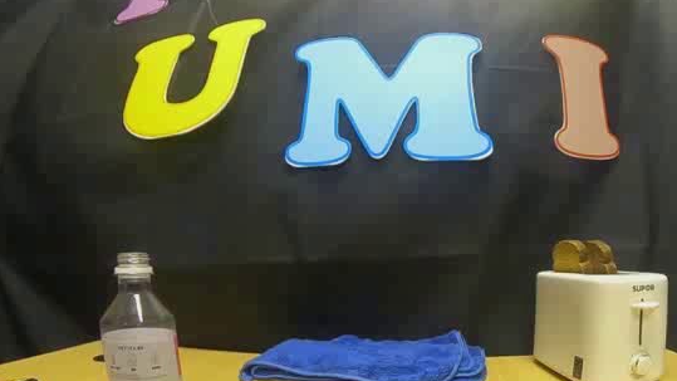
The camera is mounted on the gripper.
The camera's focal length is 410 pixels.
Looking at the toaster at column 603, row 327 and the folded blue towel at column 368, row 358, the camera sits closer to the toaster.
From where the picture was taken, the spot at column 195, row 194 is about 708 mm away.
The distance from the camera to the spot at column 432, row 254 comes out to 634 mm.
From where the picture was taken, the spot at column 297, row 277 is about 663 mm away.
